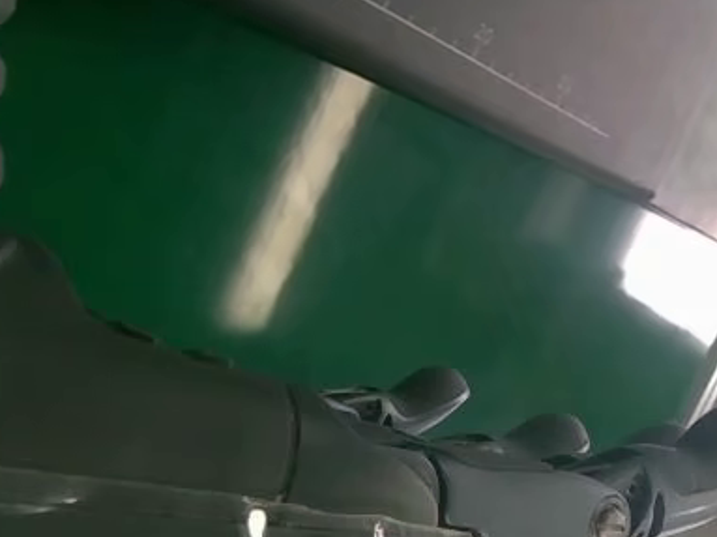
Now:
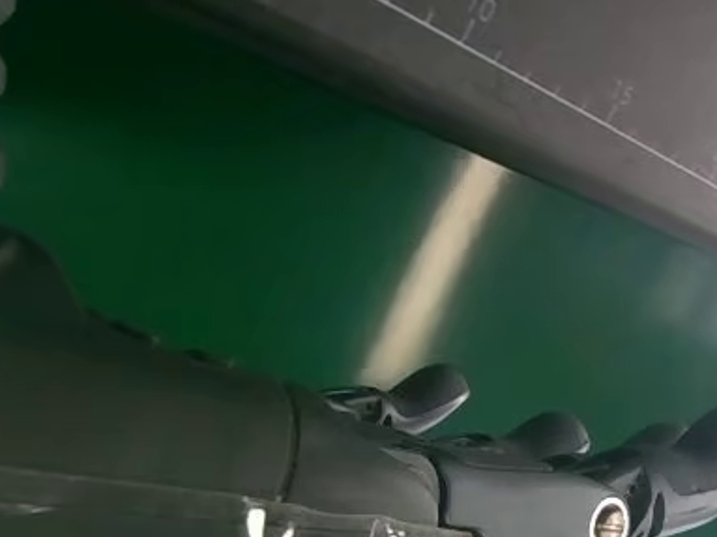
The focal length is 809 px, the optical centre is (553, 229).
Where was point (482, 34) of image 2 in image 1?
out of view
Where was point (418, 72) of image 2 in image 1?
out of view
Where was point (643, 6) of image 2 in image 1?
out of view
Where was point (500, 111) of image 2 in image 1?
out of view
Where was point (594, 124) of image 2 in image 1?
out of view
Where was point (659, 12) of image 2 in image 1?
out of view
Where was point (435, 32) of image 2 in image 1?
out of view
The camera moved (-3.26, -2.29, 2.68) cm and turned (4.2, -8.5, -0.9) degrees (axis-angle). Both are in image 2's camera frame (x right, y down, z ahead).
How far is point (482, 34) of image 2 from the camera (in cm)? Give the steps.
Same point in image 1: out of view, so can't triangulate
Depth by eye ≈ 16.8 cm
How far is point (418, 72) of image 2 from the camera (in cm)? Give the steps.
Same point in image 1: out of view, so can't triangulate
Depth by eye ≈ 16.2 cm
